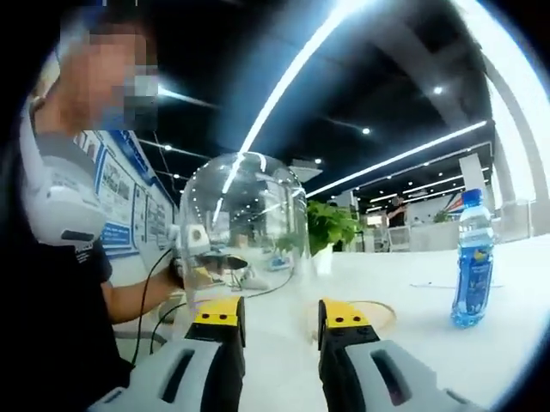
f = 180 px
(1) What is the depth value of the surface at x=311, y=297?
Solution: 46 cm.
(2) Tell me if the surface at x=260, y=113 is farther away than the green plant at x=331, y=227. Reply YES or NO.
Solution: YES.
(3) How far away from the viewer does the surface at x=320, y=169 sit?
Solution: 417 cm.
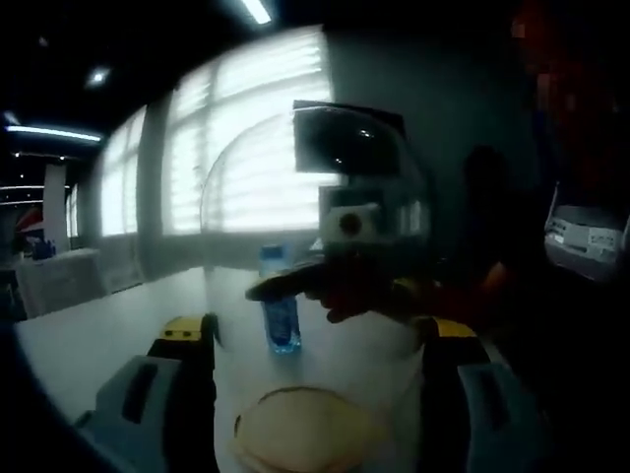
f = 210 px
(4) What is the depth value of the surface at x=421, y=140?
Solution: 108 cm.
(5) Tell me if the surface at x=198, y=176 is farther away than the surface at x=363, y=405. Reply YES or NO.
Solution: YES.
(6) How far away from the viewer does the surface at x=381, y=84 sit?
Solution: 113 cm.
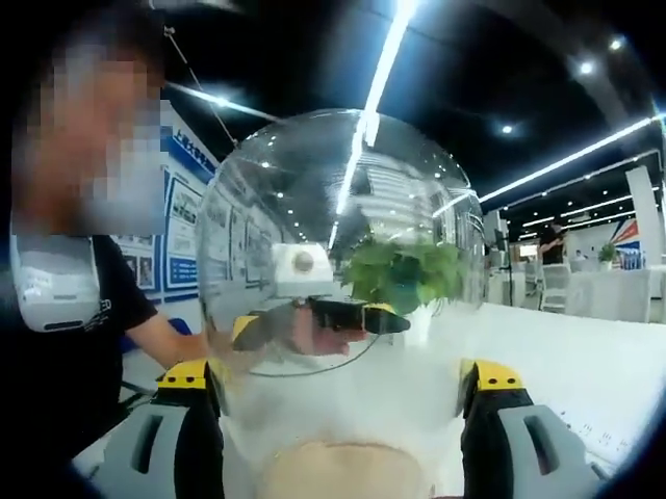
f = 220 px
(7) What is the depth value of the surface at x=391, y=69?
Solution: 135 cm.
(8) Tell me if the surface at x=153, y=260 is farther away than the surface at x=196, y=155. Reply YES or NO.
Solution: NO.
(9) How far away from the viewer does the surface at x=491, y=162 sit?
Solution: 273 cm.
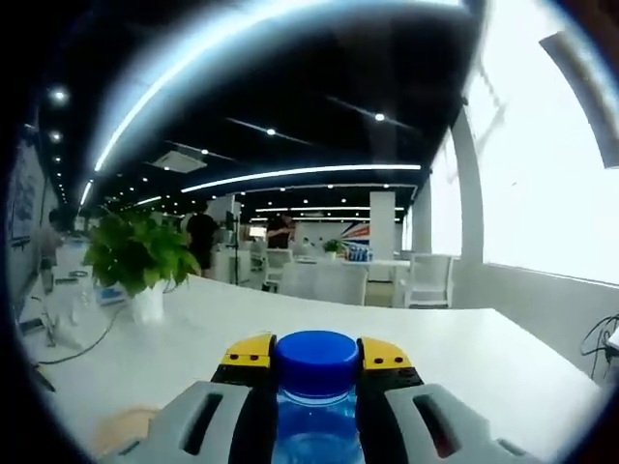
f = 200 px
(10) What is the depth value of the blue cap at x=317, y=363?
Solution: 7 cm.
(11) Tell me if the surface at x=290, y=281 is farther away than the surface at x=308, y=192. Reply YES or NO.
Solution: NO.
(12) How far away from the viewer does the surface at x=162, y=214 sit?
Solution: 423 cm.
